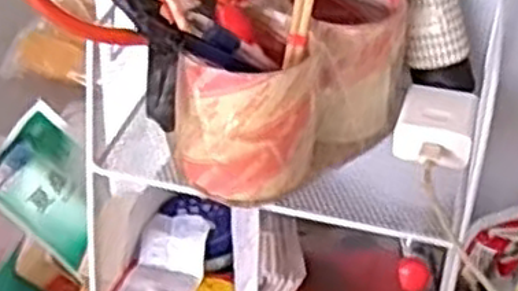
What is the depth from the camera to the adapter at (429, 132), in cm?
59.3
